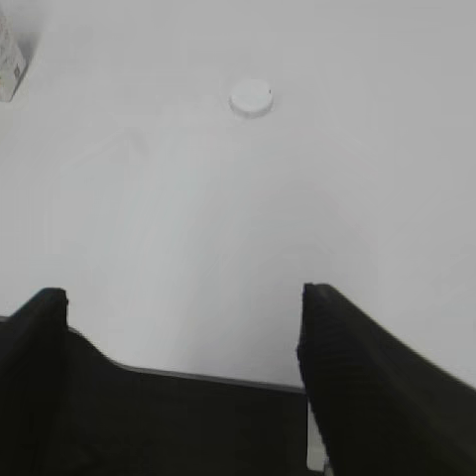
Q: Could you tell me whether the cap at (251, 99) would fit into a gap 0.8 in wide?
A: no
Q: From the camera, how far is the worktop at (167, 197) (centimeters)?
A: About 40.5 cm.
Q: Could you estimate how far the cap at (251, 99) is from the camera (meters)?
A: Around 0.445 m.
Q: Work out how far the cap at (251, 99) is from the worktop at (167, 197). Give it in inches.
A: About 4.9 in.
